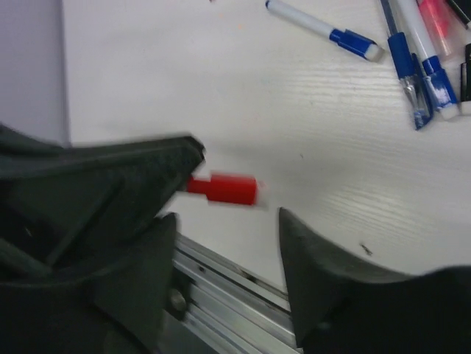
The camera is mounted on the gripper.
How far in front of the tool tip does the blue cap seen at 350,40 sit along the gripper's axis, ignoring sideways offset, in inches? 4.9 in
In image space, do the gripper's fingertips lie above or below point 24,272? above
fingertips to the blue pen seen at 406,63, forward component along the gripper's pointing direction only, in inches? 3.8 in
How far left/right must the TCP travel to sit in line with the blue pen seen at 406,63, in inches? 4.6 in to the right
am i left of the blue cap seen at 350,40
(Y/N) Y
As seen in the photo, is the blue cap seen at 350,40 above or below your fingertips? above
